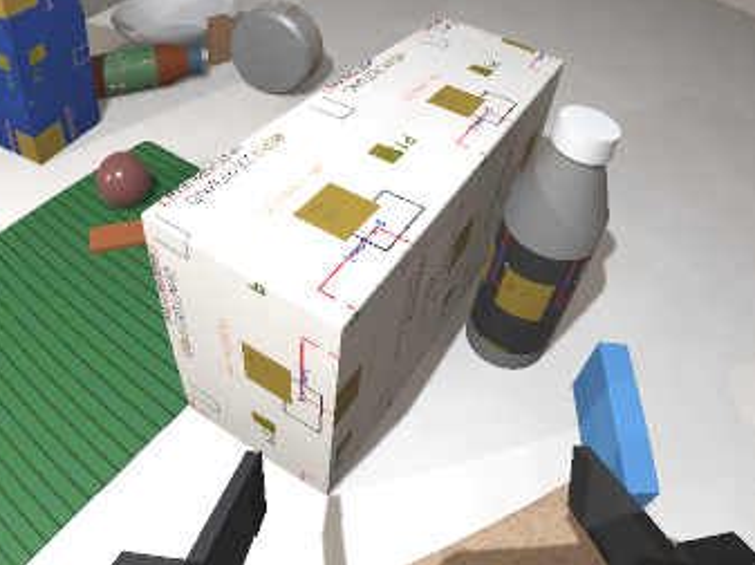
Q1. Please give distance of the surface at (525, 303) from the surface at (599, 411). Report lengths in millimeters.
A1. about 70mm

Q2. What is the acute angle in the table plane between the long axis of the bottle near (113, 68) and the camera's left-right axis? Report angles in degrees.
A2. about 25°

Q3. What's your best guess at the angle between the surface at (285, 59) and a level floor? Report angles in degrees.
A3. about 90°

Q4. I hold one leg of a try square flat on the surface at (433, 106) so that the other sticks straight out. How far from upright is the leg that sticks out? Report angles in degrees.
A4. about 0°

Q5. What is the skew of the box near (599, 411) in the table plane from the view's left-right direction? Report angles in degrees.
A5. about 86°

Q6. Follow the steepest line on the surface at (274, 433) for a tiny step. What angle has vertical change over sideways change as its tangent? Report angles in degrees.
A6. about 90°

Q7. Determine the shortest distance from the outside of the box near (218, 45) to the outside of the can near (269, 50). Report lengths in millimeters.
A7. about 32mm

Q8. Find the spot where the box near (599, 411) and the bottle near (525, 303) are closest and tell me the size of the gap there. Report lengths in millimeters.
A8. about 26mm

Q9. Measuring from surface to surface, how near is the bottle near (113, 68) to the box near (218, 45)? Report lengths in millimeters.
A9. about 18mm

